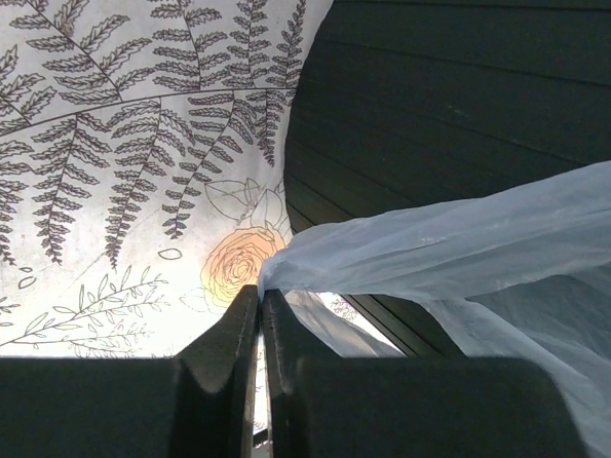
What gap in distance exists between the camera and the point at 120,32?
0.368ft

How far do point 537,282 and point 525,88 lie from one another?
0.156ft

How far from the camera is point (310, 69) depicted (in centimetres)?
15.5

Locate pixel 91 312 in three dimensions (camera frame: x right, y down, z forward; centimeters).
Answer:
(-7.2, 2.8, 14.2)

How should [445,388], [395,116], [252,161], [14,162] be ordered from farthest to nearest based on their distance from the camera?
[252,161] → [395,116] → [14,162] → [445,388]

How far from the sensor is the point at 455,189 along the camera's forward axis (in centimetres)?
11.9

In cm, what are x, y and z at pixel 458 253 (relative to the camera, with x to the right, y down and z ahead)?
(3.9, 0.6, 11.8)

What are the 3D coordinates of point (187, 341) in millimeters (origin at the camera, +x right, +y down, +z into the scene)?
(-49, 46, 177)

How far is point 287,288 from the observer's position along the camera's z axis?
0.463 feet

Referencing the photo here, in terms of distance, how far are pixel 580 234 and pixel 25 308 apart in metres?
0.149

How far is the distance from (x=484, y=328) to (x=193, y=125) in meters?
0.104

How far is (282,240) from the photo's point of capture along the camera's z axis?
0.616ft

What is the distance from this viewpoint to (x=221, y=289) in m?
0.176

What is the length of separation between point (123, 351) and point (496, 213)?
5.21 inches

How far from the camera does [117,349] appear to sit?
155mm

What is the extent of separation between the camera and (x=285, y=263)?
144 mm

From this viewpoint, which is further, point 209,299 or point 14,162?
point 209,299

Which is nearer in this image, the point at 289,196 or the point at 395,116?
the point at 395,116

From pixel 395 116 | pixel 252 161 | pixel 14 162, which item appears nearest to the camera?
pixel 14 162

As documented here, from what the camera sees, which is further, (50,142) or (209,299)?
(209,299)

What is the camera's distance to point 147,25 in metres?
0.116

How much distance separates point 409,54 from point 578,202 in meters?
0.059

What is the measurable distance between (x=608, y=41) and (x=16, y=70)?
129 millimetres
